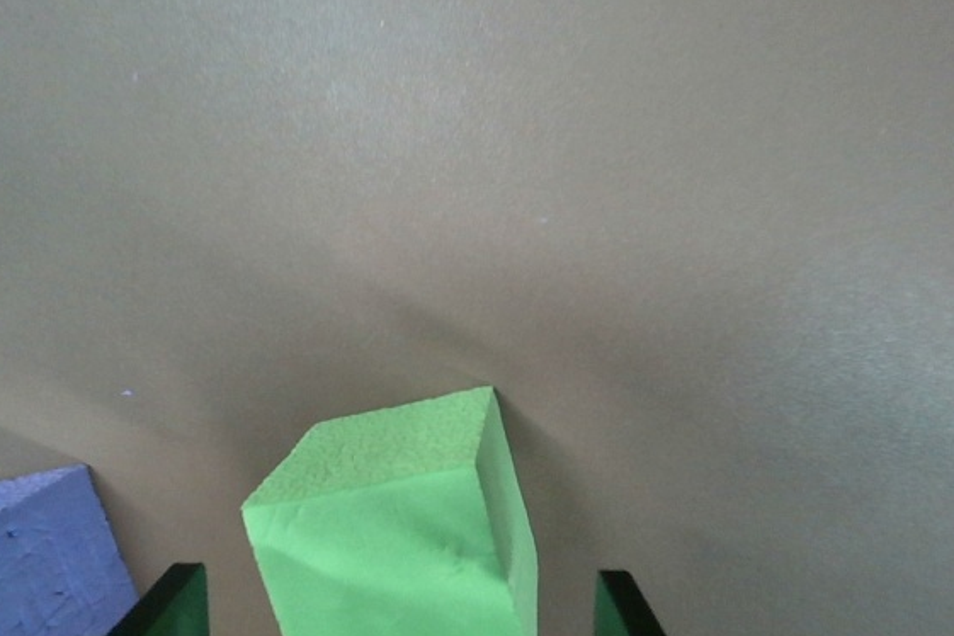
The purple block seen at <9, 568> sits 124 mm from the gripper's fingertips.
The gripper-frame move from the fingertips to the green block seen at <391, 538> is 2 mm to the left, 19 mm up and 6 mm back.
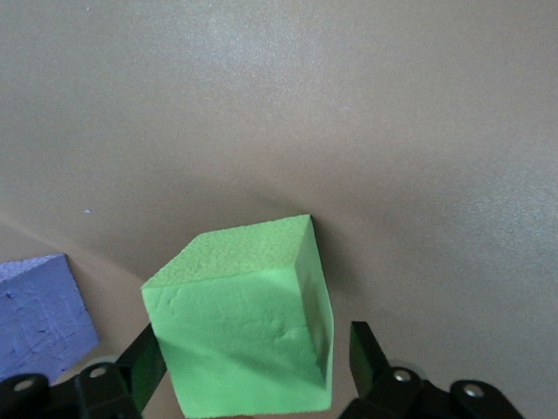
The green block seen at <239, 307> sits 53 mm from the gripper's fingertips.
